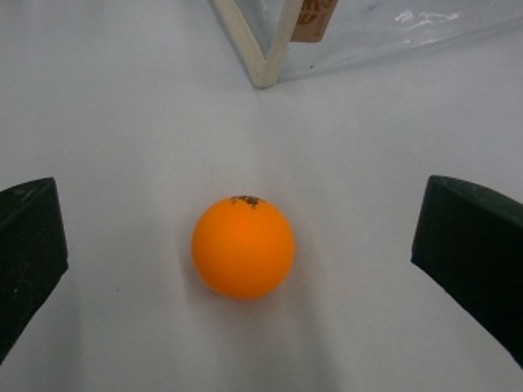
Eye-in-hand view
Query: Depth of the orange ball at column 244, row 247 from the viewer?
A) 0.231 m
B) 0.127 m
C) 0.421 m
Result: B)
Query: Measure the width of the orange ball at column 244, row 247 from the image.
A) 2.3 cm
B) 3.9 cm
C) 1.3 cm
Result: B)
